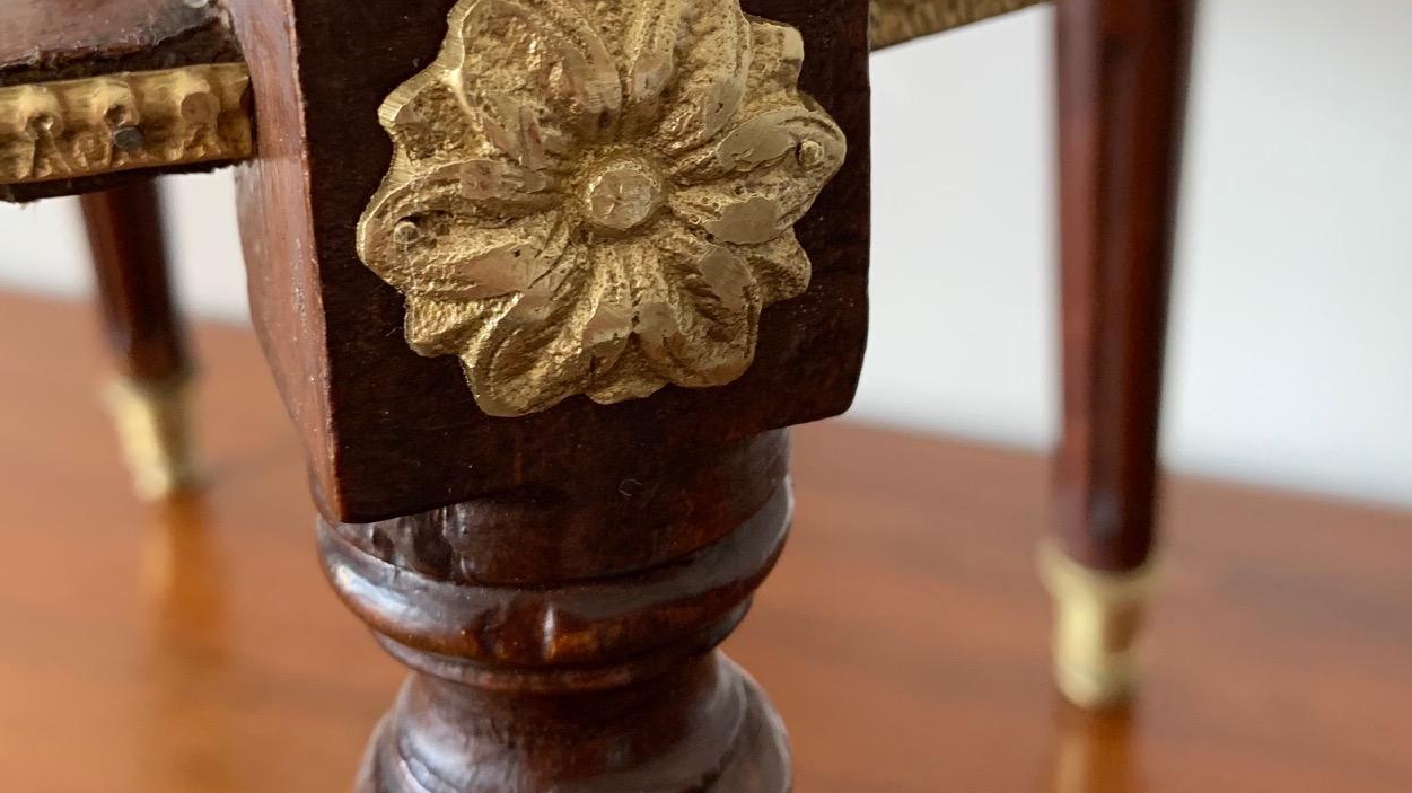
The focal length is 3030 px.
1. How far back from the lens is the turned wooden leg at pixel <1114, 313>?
Around 44.3 centimeters.
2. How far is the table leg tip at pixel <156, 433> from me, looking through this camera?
Around 53.6 centimeters.
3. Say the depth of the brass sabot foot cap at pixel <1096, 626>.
Around 46.2 centimeters.
